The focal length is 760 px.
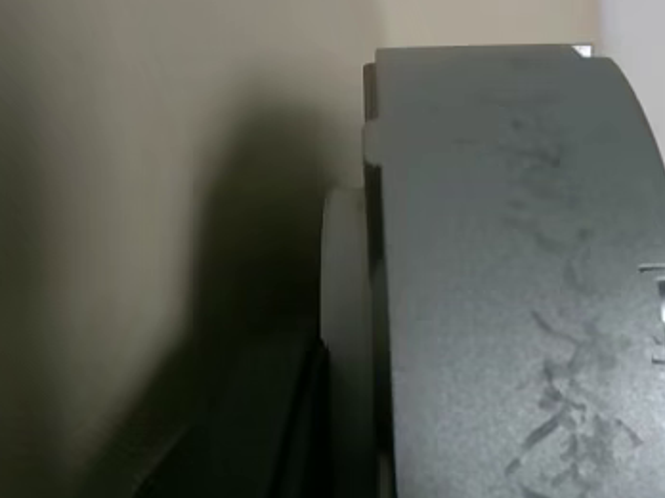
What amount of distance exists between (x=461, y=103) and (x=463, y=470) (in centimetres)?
4.1

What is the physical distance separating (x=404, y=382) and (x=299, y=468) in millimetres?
13

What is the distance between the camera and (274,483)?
6.5cm

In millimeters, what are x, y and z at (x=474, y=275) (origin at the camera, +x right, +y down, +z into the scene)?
(13, 3, 69)

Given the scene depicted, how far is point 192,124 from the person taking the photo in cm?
10.5

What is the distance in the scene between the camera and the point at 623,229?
0.071 m

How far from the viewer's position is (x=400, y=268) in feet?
0.230

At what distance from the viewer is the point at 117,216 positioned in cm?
9.1

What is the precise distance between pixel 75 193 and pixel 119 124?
0.011m

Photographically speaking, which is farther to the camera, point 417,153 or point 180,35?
point 180,35

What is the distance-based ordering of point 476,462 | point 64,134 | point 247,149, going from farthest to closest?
point 247,149, point 64,134, point 476,462

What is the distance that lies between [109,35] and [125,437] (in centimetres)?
4.7

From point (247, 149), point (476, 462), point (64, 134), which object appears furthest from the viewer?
point (247, 149)

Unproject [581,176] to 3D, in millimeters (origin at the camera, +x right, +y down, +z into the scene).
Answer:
(26, -8, 75)

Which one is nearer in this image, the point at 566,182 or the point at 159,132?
the point at 566,182

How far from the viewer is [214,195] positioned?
0.108 meters

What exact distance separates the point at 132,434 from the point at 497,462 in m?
0.046

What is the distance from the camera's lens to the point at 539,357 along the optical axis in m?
0.065

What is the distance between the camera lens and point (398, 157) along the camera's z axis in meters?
0.078

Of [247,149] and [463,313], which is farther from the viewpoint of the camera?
[247,149]

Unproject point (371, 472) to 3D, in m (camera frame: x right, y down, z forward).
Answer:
(0.004, 0.023, 0.077)

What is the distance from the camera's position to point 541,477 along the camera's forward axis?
6.3 cm
